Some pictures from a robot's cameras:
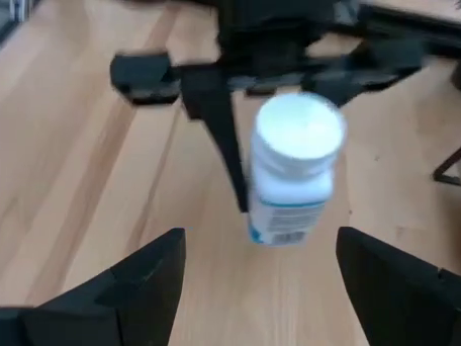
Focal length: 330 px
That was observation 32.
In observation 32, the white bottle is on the right.
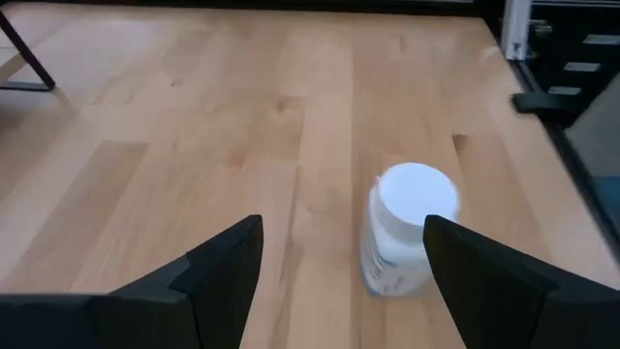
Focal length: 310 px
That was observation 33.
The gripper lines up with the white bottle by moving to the right.
